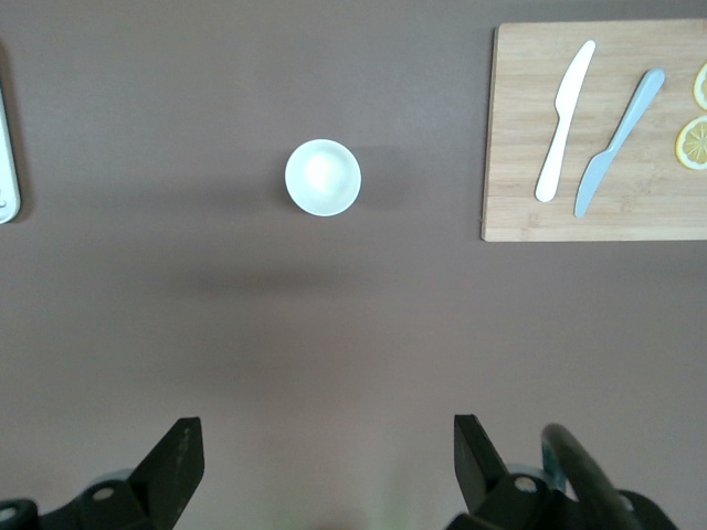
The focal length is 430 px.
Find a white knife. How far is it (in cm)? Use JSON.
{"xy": [568, 93], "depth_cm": 46.5}
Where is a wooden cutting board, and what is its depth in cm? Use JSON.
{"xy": [649, 198], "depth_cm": 49.7}
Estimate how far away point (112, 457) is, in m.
0.622
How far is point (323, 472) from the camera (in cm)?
62.4
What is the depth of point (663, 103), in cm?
46.8
